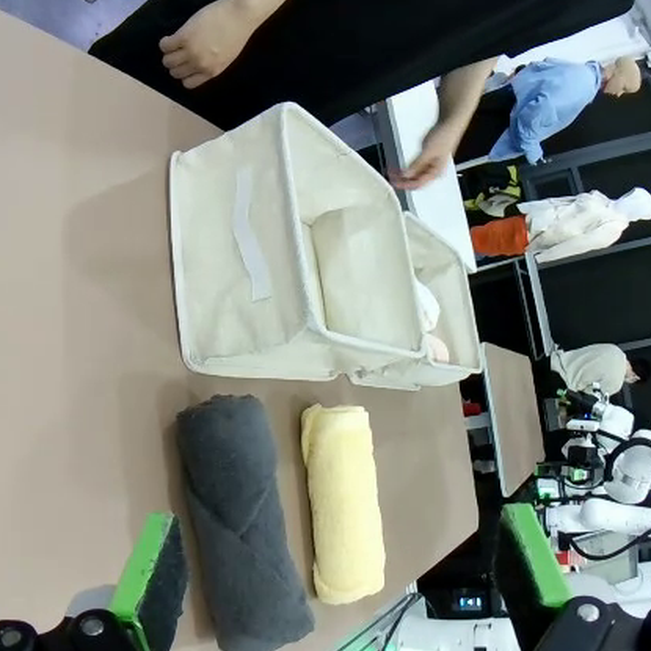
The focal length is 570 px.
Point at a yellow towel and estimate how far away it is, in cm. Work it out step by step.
Position in the image: (350, 556)
Endpoints: (335, 408), (352, 602)
Size in the image = √((352 - 335)² + (602 - 408)²) = 195 px
Actual size ≈ 20.7 cm
Depth = focal length × actual size / size in the image = 570 × 20.7 / 195 = 60.5 cm
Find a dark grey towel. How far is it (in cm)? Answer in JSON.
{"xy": [256, 595], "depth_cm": 40.8}
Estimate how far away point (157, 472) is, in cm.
43.1
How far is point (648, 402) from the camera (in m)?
4.027
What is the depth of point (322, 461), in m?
0.595
